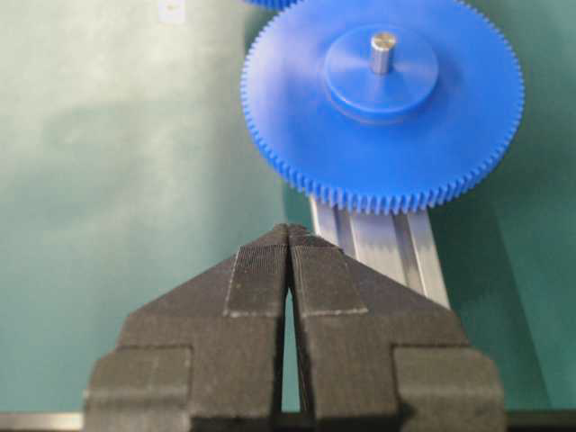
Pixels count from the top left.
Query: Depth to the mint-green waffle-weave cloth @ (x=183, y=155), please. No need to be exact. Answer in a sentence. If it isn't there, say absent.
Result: absent
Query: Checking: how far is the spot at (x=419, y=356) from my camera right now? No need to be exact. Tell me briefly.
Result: About 8cm.
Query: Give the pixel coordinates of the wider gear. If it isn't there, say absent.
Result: (x=382, y=108)
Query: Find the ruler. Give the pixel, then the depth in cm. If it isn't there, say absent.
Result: absent
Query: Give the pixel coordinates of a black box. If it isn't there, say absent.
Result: absent
